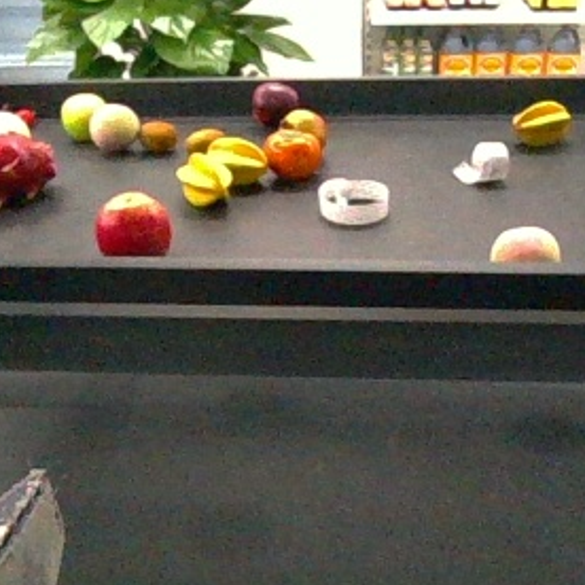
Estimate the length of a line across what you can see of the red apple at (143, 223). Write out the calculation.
Physical size ≈ 9.1 cm
Edge pixels: (96, 223), (170, 223)
Apparent size = 170 - 96 = 74 px
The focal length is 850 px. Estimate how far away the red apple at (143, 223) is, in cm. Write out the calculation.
Distance from the camera = focal length · physical size / apparent size = 850 · 9.1 / 74 = 104.5 cm
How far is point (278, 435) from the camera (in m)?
0.778
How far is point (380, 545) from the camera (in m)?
0.664
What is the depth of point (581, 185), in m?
1.264
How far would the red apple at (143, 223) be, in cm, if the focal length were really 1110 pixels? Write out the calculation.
Distance from the camera = focal length · physical size / apparent size = 1110 · 9.1 / 74 = 136.5 cm
